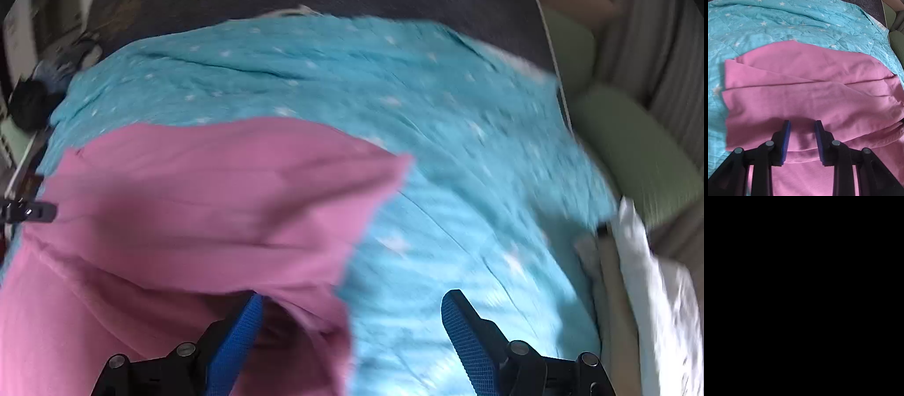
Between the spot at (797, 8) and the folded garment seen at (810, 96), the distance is 0.416 m.
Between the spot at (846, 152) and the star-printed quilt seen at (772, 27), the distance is 0.305 m.
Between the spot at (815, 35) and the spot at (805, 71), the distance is 0.135 m.
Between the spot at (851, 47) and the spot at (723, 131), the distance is 0.325 m.
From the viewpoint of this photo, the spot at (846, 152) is 0.066 m away.
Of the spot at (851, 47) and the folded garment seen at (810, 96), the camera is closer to the folded garment seen at (810, 96).
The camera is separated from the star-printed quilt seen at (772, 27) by 0.226 m.
